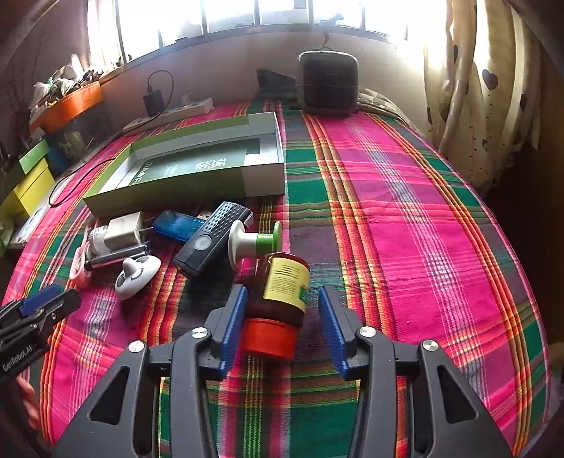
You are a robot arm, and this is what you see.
How far does the camera sit from the plaid cloth at (405, 218), in inches? A rough figure will do.
Answer: 7 in.
Find the real distance, not the image one, between the plaid cloth at (405, 218) and the small brown jar at (282, 292). Measure in inches. A rough figure will do.
Answer: 6 in.
i need the depth for pixel (394, 367)
Measure in inches. A rough figure will do.
Answer: 2 in.
How big is the depth gap between pixel (309, 197) and the small brown jar at (282, 292), in inches? A rough figure will do.
Answer: 4 in.
